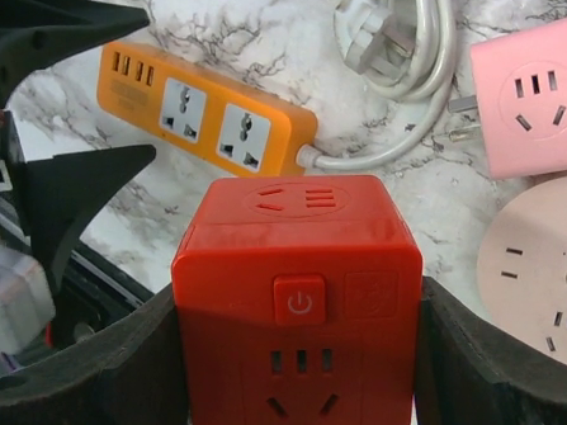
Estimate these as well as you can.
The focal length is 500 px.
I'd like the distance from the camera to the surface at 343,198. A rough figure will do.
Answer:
Looks like 14 cm.
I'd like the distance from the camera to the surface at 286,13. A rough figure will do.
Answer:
Looks like 31 cm.
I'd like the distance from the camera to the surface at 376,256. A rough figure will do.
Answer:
Looks like 11 cm.
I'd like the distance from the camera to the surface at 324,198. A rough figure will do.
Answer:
Looks like 14 cm.
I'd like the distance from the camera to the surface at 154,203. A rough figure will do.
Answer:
Looks like 40 cm.
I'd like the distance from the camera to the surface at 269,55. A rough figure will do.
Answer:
Looks like 32 cm.
